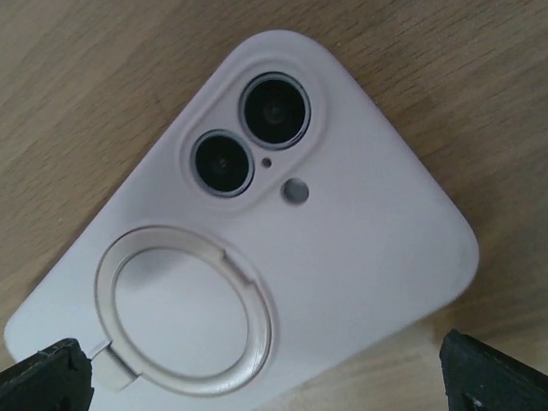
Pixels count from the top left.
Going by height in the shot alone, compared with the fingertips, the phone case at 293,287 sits higher.
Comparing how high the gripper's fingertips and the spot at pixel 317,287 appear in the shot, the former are lower.
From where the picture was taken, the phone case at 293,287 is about 10 cm away.
